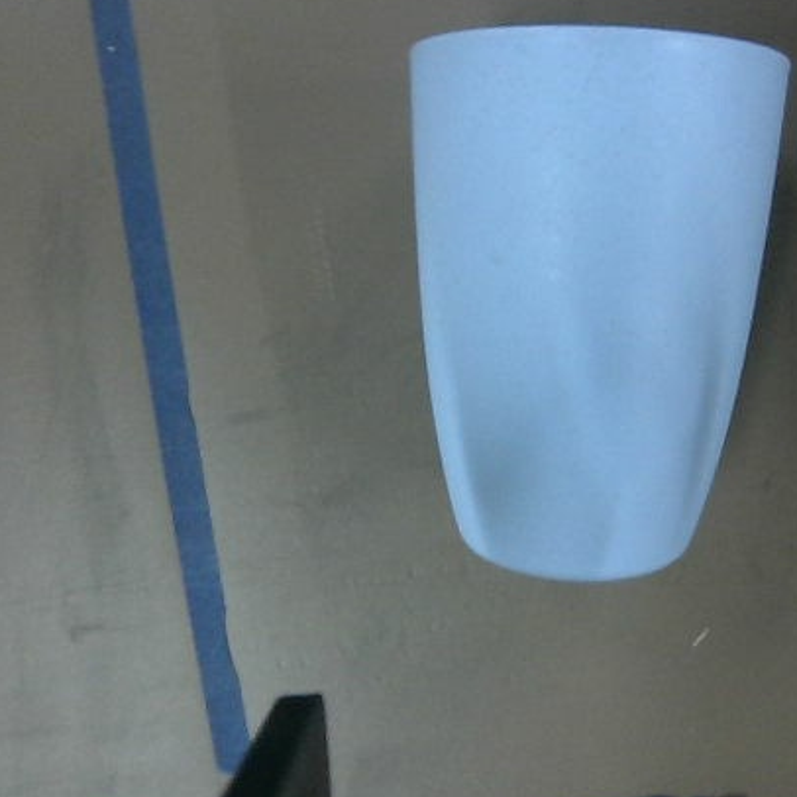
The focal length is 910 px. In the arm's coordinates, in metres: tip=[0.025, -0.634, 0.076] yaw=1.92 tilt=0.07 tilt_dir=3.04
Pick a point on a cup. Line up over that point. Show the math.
Cup: pixel (593, 161)
Going straight down, the gripper lands at: (567, 585)
Gap right in the image ≈ 0.001 m
Gap up in the image ≈ 0.096 m
Image right, in the arm's axes = (cos(yaw), sin(yaw)) = (cos(1.92), sin(1.92)) = (-0.342, 0.940)
Image up, in the arm's axes = (-sin(yaw), cos(yaw)) = (-0.940, -0.342)
Move = gap right · image right + gap up · image up = 0.001 · (-0.342, 0.940) + 0.096 · (-0.940, -0.342) = (-0.091, -0.032) m
Target = tip + move = (0.025, -0.634) + (-0.091, -0.032) = (-0.066, -0.666) m
Distance to move = √((-0.091)² + (-0.032)²) = 0.096 m
Lined up already (within 0.02 m)? 0.096 ≥ 0.02, so no
